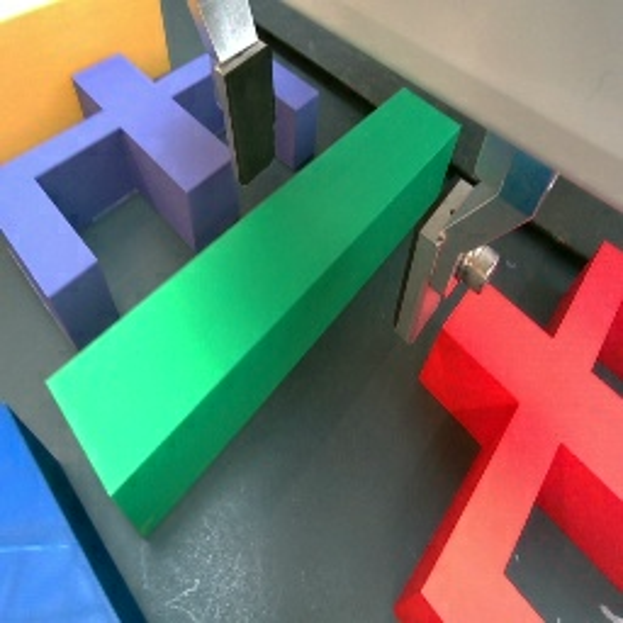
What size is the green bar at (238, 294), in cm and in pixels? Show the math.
True span ≈ 19.4 cm
Endpoints: (92, 465), (410, 96)
Apparent span = √((410 − 92)² + (465 − 96)²) = 487 px
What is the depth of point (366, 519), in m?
0.139
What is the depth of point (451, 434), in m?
0.157
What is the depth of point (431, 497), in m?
0.145
